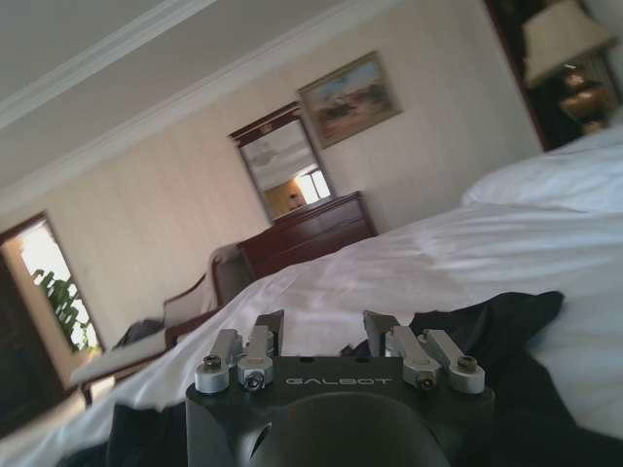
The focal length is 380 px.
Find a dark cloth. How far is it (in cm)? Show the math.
Pixel: (143, 328)
Edges: (121, 338), (161, 321)
Size in pixels = √((161 − 121)² + (338 − 321)²) = 43 px
True size ≈ 41.0 cm
Depth = focal length × true size ÷ size in pixels = 380 × 41.0 ÷ 43 = 362.3 cm
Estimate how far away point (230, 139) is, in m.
3.65
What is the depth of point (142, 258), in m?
3.92
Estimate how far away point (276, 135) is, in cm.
354.1
